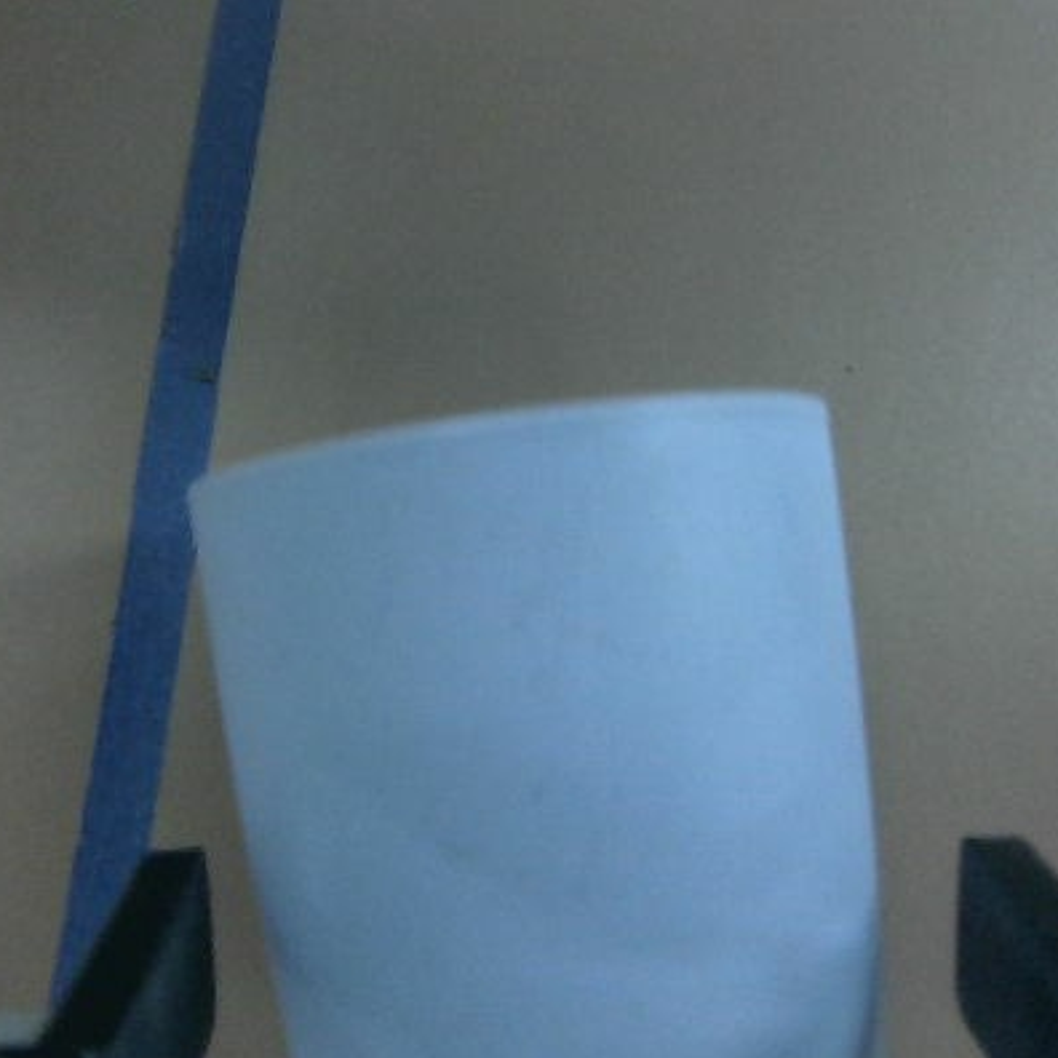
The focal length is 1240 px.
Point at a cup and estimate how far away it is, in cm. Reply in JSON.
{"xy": [535, 650], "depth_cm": 12.4}
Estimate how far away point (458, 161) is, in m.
0.19
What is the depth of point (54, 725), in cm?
17.3
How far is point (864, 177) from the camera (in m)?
0.20
